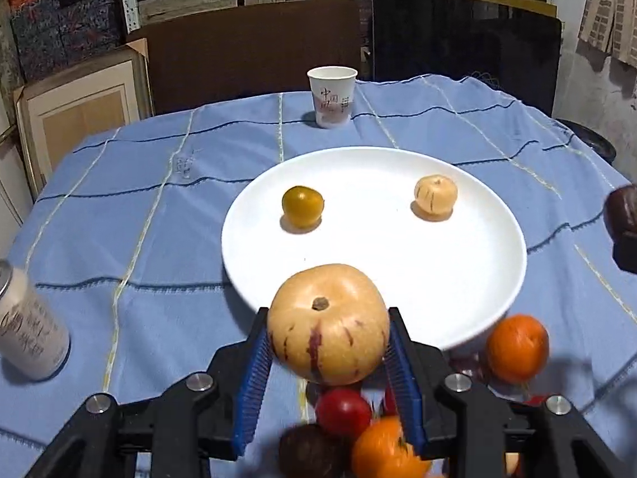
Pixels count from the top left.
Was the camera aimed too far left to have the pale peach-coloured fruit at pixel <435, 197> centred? yes
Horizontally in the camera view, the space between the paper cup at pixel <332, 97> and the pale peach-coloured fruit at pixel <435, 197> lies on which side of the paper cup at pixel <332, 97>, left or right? right
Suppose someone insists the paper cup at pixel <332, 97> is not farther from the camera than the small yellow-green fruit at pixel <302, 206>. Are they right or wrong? wrong
